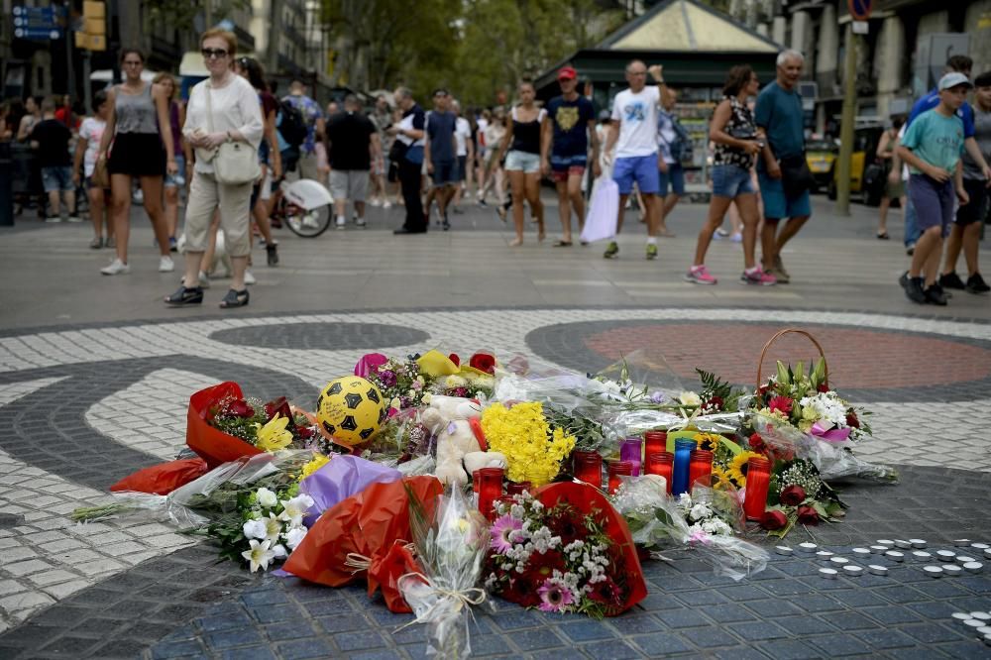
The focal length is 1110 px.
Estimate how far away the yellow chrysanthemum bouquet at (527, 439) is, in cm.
386.7
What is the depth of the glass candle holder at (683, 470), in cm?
414.5
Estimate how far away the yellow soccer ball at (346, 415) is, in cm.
439.8
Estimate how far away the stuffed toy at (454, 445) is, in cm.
405.9
